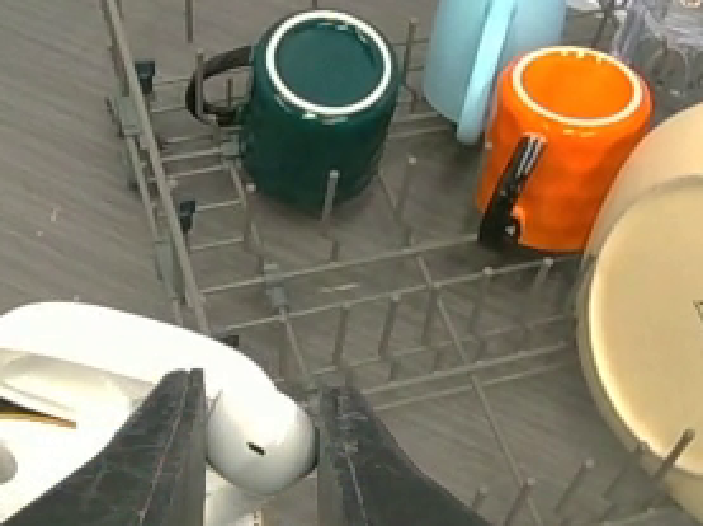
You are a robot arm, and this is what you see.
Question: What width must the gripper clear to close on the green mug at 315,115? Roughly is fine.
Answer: 11 centimeters.

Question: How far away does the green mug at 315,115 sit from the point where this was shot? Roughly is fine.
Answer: 52 centimeters.

